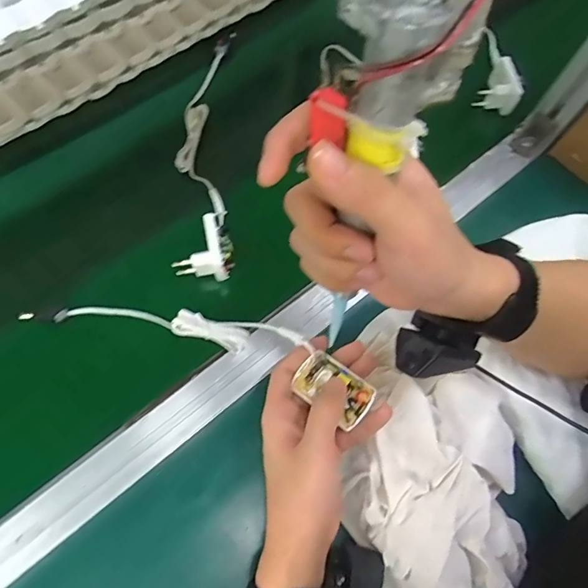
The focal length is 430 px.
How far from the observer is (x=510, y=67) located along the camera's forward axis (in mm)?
512

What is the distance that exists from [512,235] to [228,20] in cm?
33.6

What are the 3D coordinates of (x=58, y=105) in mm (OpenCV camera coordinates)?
(-258, -206, 473)

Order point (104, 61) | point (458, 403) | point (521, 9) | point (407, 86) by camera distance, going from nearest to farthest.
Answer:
point (407, 86) → point (458, 403) → point (104, 61) → point (521, 9)

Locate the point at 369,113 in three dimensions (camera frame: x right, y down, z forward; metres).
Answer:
(0.030, -0.072, 0.172)

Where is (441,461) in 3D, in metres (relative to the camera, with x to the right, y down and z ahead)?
(0.104, 0.118, 0.303)

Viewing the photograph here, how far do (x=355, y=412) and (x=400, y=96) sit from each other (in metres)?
0.229

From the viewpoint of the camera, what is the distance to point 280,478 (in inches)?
11.33

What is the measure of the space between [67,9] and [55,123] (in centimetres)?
12.1

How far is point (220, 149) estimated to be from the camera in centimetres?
61.3

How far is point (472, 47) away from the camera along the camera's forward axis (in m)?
0.164

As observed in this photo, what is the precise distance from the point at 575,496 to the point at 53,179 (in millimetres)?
595

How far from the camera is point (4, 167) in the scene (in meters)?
0.481

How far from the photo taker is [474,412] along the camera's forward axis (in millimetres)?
341

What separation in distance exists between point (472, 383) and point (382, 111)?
0.864 ft

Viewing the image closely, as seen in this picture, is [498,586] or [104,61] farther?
[104,61]

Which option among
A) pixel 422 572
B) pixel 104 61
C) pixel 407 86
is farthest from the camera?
pixel 104 61

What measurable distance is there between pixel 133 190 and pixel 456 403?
40.3cm

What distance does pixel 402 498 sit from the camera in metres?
0.309

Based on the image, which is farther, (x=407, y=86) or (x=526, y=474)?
(x=526, y=474)

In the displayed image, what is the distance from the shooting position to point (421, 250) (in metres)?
0.194

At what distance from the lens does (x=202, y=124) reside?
49.3 centimetres
